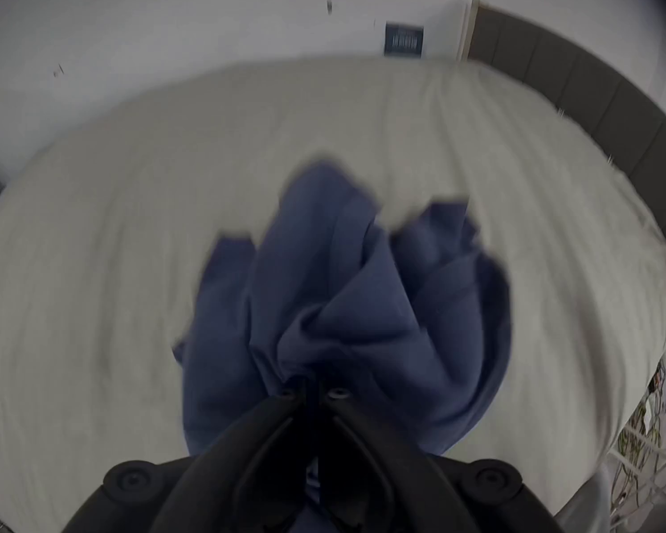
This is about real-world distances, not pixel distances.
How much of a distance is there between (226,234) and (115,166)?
320 millimetres

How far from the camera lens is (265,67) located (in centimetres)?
56.3

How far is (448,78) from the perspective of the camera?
0.51m

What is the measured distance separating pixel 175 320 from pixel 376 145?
30.6 cm

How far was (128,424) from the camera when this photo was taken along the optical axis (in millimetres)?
134

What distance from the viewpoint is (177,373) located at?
16.1 cm

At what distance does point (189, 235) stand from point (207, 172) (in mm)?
103

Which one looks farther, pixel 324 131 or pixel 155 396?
pixel 324 131

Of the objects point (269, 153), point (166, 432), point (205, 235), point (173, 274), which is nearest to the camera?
point (166, 432)

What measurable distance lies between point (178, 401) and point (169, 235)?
16.5 centimetres

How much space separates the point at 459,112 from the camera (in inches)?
15.31

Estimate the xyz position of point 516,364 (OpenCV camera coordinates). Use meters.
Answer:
(0.165, 0.085, 0.177)

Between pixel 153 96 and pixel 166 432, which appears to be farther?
pixel 153 96

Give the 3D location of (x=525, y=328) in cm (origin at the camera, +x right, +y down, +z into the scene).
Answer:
(18.5, 5.6, 19.3)

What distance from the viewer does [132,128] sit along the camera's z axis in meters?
0.39

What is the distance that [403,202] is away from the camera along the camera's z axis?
0.26m

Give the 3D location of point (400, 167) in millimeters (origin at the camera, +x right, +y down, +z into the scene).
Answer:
(83, -120, 287)

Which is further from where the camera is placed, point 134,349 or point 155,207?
point 155,207

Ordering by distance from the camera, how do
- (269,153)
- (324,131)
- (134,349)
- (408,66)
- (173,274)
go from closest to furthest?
1. (134,349)
2. (173,274)
3. (269,153)
4. (324,131)
5. (408,66)

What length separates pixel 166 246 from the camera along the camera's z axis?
0.22 m

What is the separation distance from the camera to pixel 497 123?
1.255ft

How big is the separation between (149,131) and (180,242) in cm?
34.5

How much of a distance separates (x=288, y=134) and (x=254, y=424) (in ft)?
1.14
